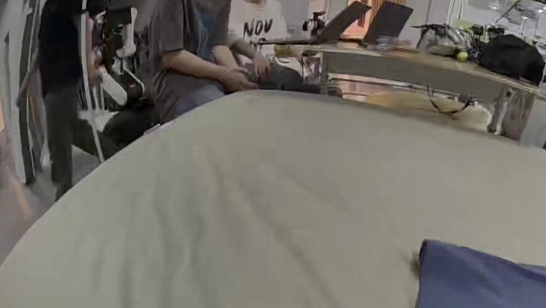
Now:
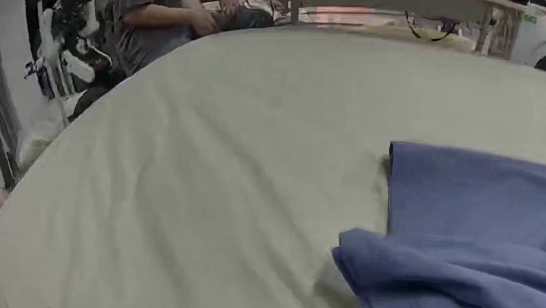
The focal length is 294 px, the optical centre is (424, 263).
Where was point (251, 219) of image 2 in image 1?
[300, 304]
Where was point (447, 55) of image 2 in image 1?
[468, 139]
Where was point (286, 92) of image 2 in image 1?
[323, 174]
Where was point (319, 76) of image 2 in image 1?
[352, 159]
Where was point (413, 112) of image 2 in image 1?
[436, 207]
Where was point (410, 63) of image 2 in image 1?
[433, 148]
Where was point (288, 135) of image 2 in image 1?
[329, 224]
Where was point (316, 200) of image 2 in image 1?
[356, 293]
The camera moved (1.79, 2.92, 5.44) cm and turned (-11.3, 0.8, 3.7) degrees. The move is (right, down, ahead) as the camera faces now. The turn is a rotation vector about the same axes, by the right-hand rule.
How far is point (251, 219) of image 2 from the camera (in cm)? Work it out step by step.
Same point in image 1: (300, 304)
Lens distortion: too large to triangulate
Depth by eye: about 20.5 cm
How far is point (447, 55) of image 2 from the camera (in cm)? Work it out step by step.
Same point in image 1: (468, 139)
Lens distortion: too large to triangulate
Depth by eye: about 58.7 cm
